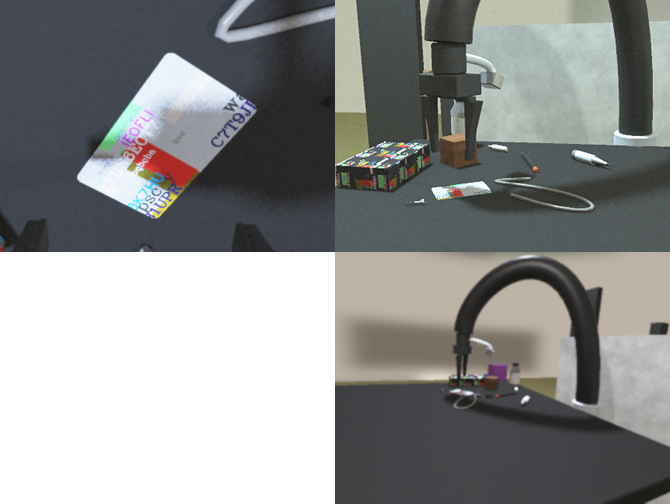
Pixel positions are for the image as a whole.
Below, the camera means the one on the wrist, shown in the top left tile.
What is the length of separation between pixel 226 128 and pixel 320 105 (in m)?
0.046

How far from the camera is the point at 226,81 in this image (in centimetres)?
16.6

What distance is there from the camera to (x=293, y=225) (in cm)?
21.8

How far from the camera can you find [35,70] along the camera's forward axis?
15.1cm

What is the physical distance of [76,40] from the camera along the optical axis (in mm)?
146

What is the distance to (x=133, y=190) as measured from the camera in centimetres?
19.1

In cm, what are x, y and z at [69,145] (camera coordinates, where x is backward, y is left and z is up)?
(-17.3, 5.1, -1.0)

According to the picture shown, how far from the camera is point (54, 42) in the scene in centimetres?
14.5

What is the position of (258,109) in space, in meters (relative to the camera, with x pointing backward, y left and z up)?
(-0.176, -0.044, 0.009)

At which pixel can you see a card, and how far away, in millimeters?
(165,137), 176 millimeters

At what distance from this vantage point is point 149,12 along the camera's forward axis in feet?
0.475

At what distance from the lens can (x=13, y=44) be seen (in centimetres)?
14.3
